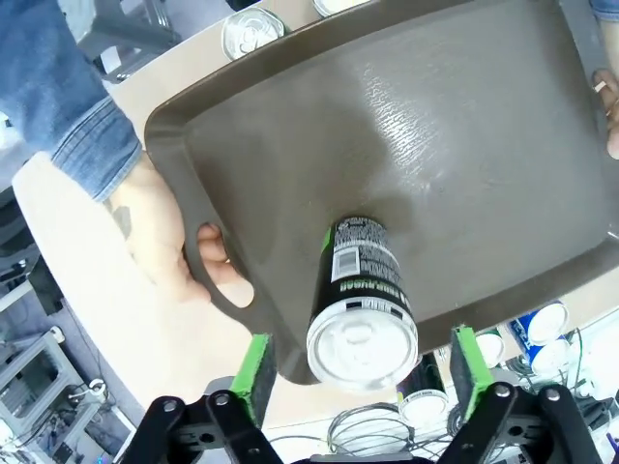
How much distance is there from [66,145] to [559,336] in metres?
0.481

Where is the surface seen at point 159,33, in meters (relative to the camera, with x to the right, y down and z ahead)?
(-0.526, -0.714, 1.015)

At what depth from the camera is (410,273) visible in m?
0.343

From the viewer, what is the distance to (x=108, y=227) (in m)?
0.466

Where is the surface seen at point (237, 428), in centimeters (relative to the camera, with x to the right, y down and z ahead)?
(-2.0, 5.5, 8.9)

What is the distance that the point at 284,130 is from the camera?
0.302 meters

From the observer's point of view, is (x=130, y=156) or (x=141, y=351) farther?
(x=141, y=351)

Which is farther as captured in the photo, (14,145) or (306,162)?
(14,145)

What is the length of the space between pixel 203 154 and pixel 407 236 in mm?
209

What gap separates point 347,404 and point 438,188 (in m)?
0.396

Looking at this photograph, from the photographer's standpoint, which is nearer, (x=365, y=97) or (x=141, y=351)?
(x=365, y=97)

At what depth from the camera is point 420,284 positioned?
347 mm

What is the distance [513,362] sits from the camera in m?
0.627

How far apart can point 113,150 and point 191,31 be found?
47.16 inches

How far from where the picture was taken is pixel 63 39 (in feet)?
0.550

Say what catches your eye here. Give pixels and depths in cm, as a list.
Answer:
- dark brown tray (464, 134): 29.3 cm

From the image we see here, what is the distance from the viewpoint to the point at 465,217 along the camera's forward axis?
32.0 centimetres

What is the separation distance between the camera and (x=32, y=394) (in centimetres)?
165.2
